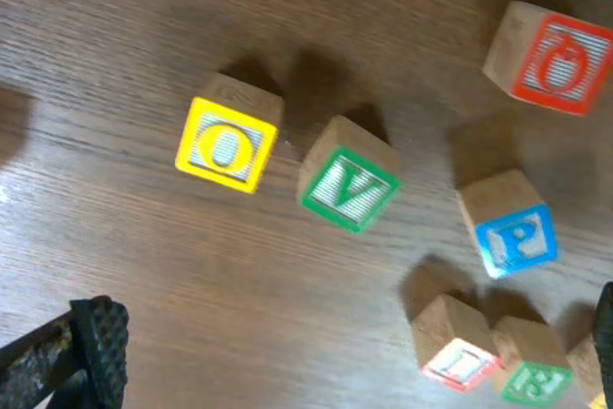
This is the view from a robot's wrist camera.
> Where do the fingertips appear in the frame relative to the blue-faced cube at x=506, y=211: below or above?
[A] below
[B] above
A
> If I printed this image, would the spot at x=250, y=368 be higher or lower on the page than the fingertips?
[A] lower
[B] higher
A
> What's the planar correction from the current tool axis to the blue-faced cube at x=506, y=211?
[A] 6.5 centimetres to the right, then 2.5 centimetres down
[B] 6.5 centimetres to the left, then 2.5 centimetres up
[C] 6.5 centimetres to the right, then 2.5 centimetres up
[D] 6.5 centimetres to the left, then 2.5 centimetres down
A
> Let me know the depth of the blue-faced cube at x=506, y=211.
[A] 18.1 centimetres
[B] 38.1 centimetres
A
